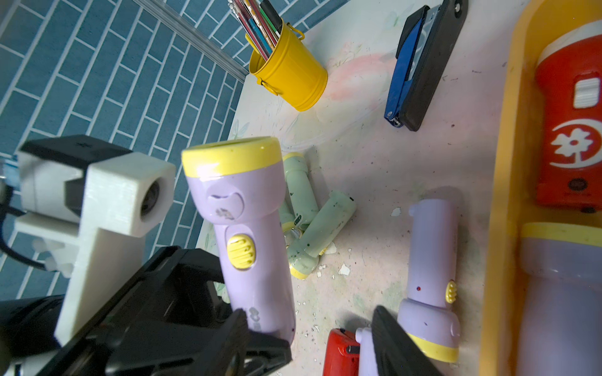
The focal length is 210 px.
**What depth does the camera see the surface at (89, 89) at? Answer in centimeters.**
About 51.8 cm

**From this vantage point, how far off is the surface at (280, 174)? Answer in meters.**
About 0.097 m

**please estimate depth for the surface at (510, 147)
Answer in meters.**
About 0.136 m

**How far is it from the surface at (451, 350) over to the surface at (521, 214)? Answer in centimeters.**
About 10.5 cm

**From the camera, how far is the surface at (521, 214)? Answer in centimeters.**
About 14.8 cm

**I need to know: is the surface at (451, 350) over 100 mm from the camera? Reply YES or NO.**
YES

